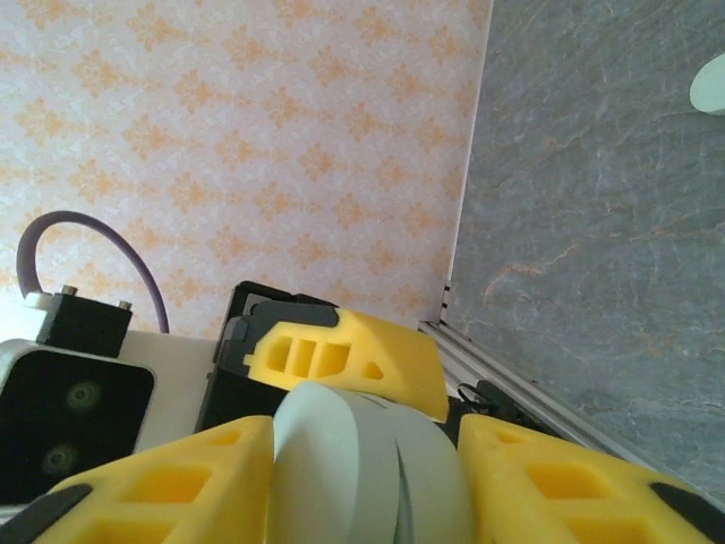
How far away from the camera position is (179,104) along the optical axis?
24.41 inches

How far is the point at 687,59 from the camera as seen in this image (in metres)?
0.361

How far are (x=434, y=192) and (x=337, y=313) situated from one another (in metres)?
0.666

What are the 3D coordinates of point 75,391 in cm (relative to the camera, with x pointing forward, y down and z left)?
(12.6, 3.5, 8.4)

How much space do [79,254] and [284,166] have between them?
317mm

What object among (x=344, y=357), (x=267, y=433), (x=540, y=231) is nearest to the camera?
(x=267, y=433)

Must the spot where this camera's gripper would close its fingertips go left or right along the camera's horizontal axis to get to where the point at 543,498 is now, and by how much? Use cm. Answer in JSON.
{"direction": "right", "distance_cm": 2.4}

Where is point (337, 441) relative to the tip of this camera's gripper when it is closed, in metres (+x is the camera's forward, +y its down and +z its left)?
(-0.014, -0.004, 0.006)

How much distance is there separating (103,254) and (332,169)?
1.174 ft

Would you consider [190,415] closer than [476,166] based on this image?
Yes

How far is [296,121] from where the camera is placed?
67.3 centimetres

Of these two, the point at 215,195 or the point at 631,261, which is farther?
the point at 215,195

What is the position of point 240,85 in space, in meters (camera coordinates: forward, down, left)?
(0.639, -0.265, 0.183)

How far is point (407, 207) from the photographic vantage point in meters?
0.756

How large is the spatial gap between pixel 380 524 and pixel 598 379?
425 millimetres

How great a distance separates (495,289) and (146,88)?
0.549 metres

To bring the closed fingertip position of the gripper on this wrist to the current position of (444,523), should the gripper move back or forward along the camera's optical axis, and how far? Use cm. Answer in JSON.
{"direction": "back", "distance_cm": 2.1}

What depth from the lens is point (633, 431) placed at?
0.386 meters

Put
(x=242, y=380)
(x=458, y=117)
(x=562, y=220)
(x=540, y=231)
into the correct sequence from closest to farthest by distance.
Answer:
1. (x=242, y=380)
2. (x=562, y=220)
3. (x=540, y=231)
4. (x=458, y=117)

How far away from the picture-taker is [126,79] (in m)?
0.595

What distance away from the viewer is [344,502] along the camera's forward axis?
7.0cm

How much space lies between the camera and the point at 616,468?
68 mm

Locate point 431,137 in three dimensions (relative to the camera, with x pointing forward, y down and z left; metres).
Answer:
(0.744, -0.219, -0.107)

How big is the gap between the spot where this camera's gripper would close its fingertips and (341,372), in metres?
0.026

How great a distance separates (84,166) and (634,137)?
0.662 metres

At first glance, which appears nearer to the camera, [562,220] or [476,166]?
[562,220]

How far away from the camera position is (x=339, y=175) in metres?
0.709
